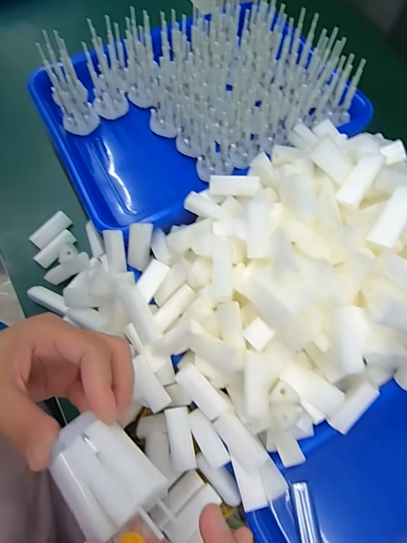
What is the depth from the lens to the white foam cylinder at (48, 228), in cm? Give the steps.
Edges: (34, 244), (67, 215)
Actual size across the line of sight ≈ 4.8 cm
Apparent size = sqrt((67 - 34)^2 + (244 - 215)^2) = 44 px
Focal length ≈ 340 px
Depth = focal length * actual size / apparent size = 340 * 4.8 / 44 = 37.1 cm
